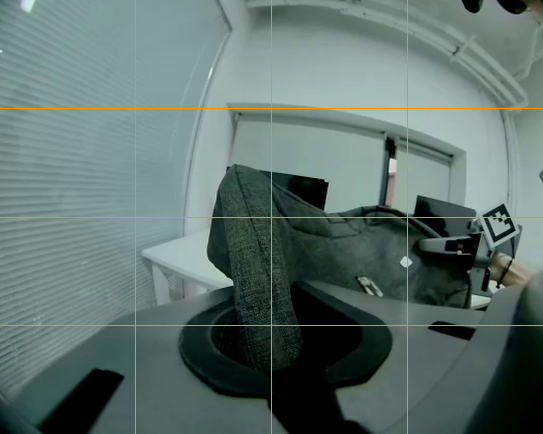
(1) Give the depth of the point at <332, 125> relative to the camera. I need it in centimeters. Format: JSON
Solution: {"estimate_cm": 112.1}
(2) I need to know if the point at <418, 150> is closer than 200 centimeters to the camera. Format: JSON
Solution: {"estimate": true}
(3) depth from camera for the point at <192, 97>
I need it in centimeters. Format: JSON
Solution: {"estimate_cm": 75.8}
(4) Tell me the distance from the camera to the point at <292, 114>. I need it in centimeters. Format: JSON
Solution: {"estimate_cm": 113.3}
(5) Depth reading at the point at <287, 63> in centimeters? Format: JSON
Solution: {"estimate_cm": 95.3}
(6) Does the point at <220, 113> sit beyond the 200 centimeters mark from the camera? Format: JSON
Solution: {"estimate": false}
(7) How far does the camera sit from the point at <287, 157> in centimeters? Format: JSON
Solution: {"estimate_cm": 121.4}
